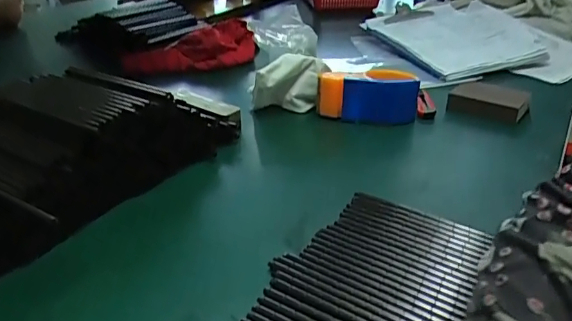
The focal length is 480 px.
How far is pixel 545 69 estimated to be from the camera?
0.887m

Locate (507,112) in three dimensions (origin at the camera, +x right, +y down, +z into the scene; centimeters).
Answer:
(30.7, -6.7, 66.4)

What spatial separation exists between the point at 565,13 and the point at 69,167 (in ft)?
3.627

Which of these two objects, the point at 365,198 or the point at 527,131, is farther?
the point at 527,131

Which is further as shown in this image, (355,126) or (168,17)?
(168,17)

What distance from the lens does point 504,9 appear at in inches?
41.45

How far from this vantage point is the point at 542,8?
3.493 ft

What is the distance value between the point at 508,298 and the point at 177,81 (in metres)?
0.712

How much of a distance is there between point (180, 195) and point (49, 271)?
163mm

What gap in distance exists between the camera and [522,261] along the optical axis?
0.861ft

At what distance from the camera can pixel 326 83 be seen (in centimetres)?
65.5

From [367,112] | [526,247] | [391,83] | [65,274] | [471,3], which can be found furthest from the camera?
[471,3]

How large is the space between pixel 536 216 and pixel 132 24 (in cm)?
117.5

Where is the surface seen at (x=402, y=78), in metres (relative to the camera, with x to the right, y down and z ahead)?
(0.159, -0.113, 0.657)

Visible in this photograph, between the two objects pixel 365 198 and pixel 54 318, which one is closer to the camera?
pixel 54 318

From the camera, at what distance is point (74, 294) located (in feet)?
1.331

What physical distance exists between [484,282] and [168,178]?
35.8 cm

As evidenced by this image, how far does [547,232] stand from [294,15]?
35.35 inches

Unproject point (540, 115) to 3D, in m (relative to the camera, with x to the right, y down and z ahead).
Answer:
(0.361, -0.064, 0.679)

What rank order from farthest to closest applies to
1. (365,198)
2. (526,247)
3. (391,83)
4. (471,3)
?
1. (471,3)
2. (391,83)
3. (365,198)
4. (526,247)

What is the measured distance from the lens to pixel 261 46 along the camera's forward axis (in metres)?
0.918

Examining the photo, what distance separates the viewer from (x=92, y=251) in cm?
44.9

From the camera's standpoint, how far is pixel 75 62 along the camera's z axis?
1.054 metres
